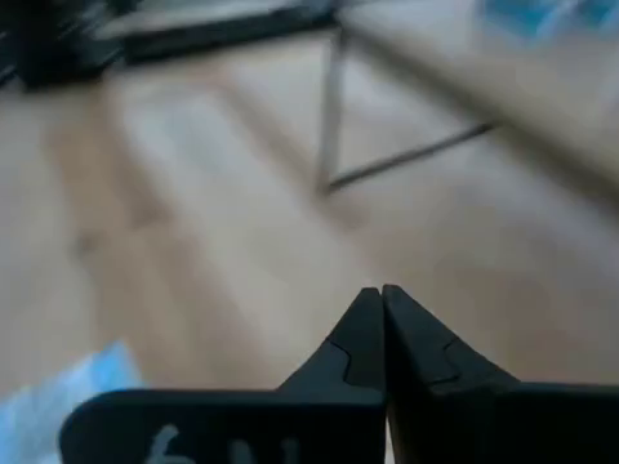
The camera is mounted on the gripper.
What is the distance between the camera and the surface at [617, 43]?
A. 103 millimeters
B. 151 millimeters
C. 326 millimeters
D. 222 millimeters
D
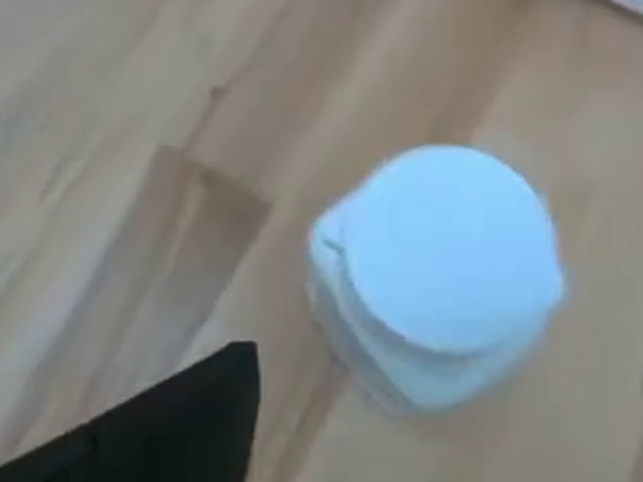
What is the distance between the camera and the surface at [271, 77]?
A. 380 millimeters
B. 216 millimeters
B
